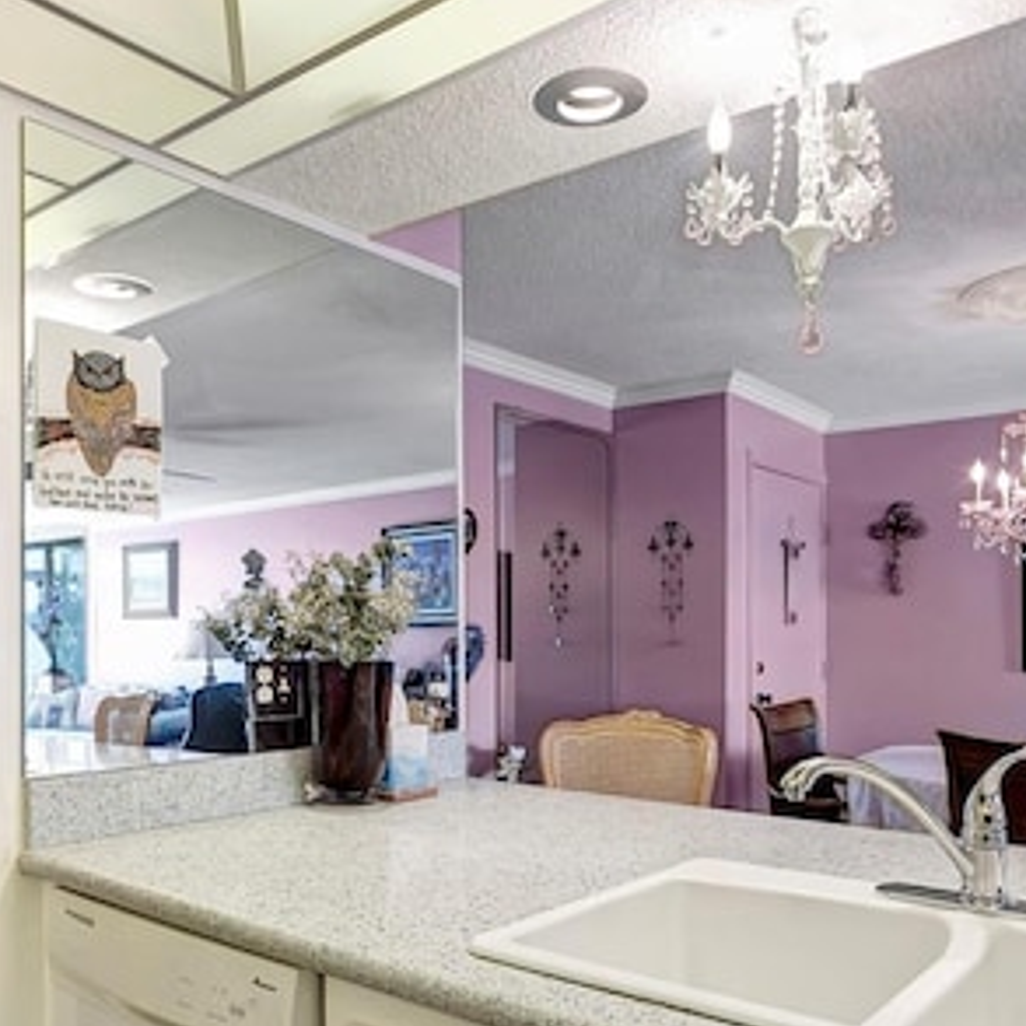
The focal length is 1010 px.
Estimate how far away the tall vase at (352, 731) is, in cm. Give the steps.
Endpoints: (354, 661), (349, 802)
Real size ≈ 27.6 cm
Size in the image = √((354 - 349)² + (802 - 661)²) = 141 px
Depth = focal length · real size / size in the image = 1010 · 27.6 / 141 = 197.7 cm
